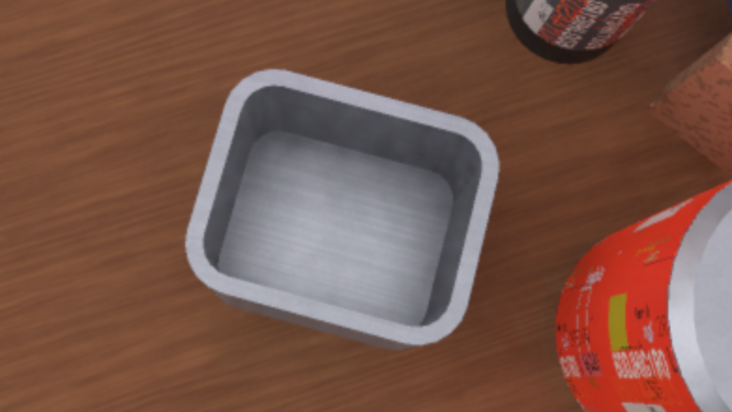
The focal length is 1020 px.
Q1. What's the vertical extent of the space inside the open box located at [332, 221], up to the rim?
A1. 5 centimetres.

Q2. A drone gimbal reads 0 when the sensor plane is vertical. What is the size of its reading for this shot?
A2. 80°.

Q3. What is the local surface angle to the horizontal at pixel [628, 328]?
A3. 90°.

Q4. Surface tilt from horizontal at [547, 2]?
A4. 90°.

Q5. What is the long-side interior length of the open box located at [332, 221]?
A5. 7 centimetres.

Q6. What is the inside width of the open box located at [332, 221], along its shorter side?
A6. 6 centimetres.

